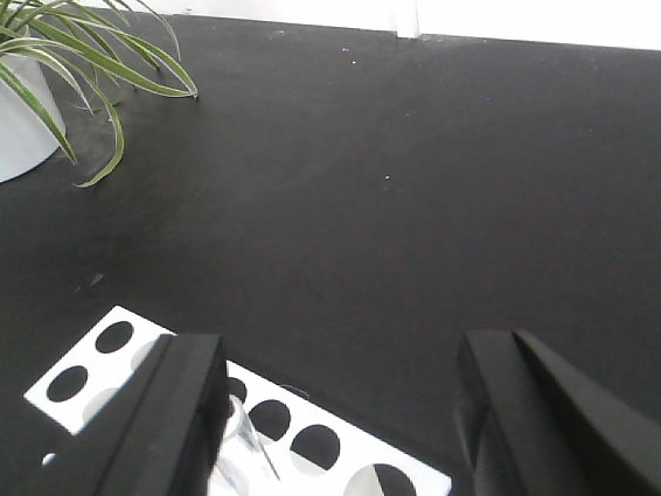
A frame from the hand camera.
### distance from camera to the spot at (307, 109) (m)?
0.655 metres

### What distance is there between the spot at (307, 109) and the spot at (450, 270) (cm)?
29.5 centimetres

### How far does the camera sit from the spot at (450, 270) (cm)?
45.1 centimetres

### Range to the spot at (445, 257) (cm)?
46.0 centimetres

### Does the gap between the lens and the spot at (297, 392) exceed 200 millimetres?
yep

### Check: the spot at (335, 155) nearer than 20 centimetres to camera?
nope

